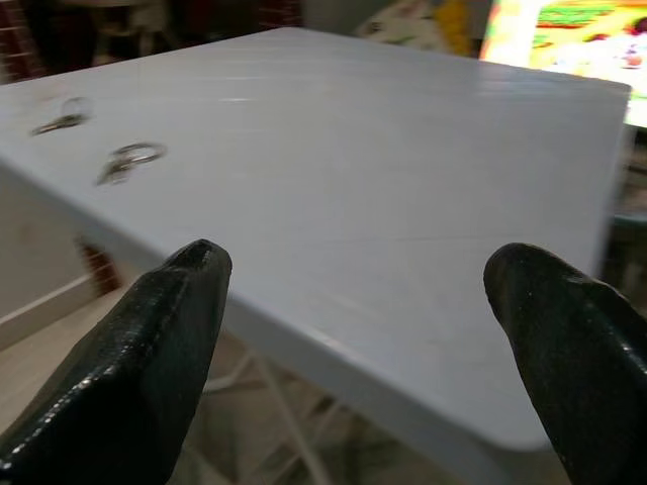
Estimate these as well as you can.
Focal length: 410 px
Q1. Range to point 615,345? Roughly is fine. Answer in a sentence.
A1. The distance from the camera to point 615,345 comes out to 63 millimetres.

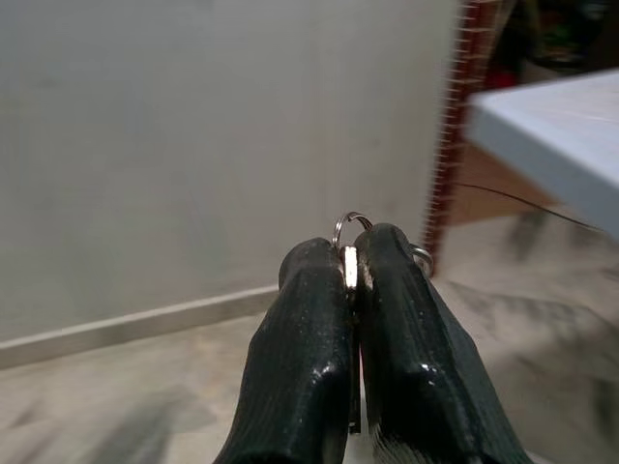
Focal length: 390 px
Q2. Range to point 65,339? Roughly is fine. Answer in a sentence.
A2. The distance from the camera to point 65,339 comes out to 946 millimetres.

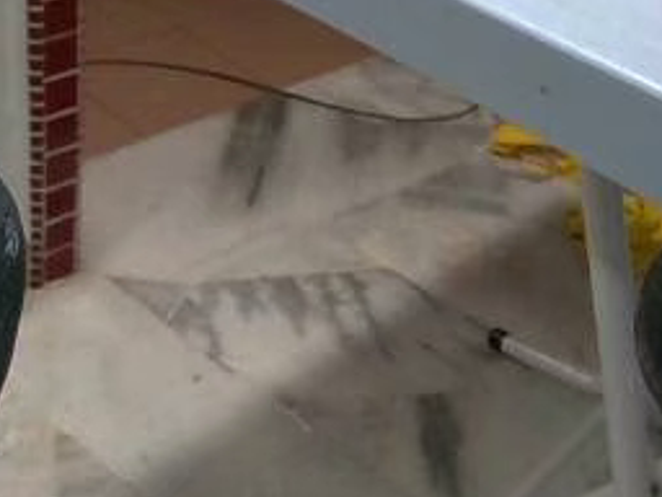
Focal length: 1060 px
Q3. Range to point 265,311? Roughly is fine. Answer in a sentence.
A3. The distance from the camera to point 265,311 comes out to 1279 millimetres.

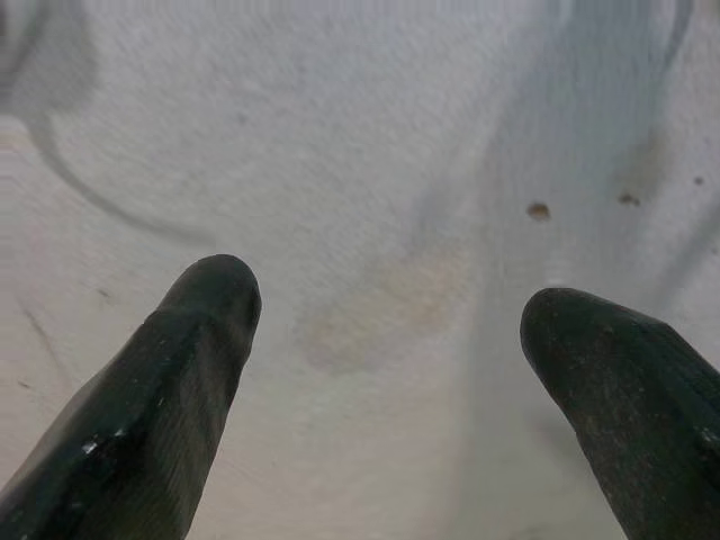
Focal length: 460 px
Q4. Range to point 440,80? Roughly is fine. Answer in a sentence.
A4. The distance from the camera to point 440,80 comes out to 144 millimetres.

